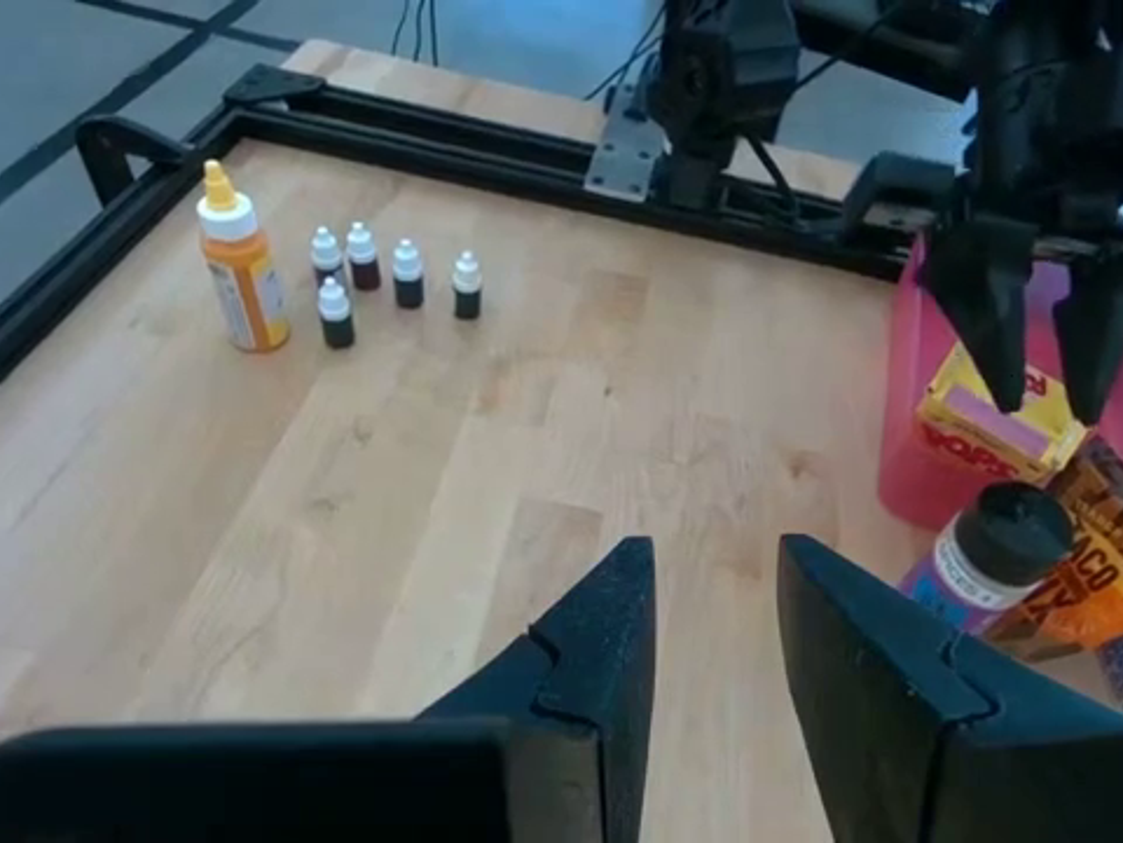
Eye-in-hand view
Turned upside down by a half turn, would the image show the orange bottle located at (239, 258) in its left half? No.
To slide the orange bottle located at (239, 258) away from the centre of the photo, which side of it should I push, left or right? Right.
